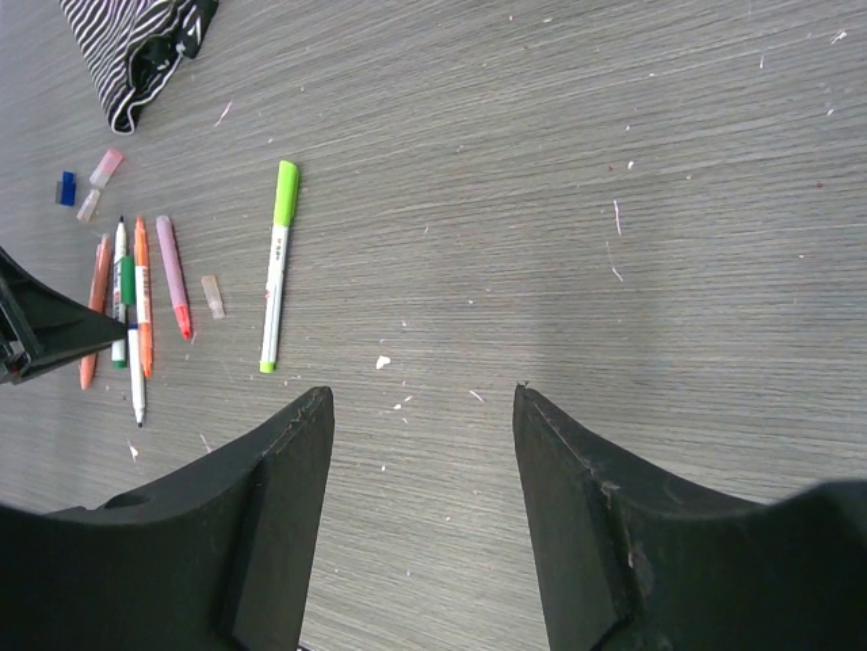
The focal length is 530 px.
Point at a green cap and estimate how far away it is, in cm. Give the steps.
Position in the image: (287, 172)
Edges: (283, 225), (289, 163)
Span in pixels = √((289 − 283)² + (225 − 163)²) = 62 px
Real span ≈ 4.1 cm
Depth = focal length × real span / span in pixels = 530 × 4.1 / 62 = 35.0 cm
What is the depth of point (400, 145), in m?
0.316
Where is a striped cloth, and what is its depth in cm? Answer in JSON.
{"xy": [133, 41], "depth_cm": 42.5}
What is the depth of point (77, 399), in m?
0.509
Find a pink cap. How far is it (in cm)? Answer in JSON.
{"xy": [113, 156], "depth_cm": 47.4}
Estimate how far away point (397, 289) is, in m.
0.314
